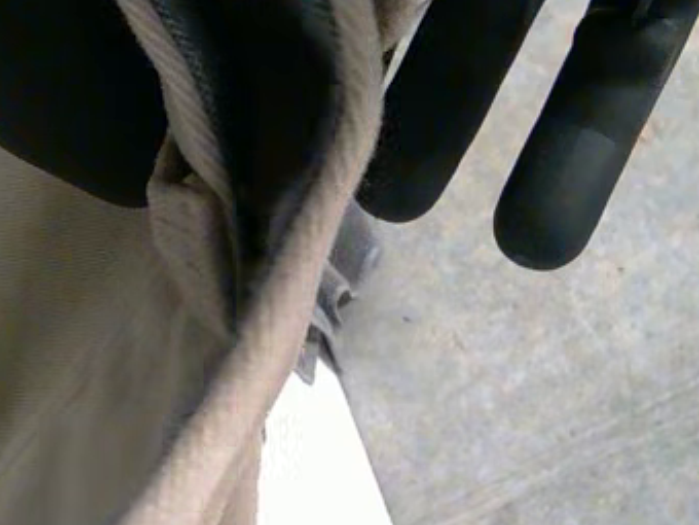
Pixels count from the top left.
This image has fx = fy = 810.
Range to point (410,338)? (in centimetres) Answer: 89.0 cm
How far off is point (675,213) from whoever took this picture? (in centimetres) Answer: 79.2 cm
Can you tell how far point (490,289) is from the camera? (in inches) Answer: 33.9 in
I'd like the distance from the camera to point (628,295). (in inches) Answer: 31.1 in
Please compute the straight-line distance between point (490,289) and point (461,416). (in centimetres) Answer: 13.5 cm
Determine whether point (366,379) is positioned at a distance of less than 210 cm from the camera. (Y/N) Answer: Y
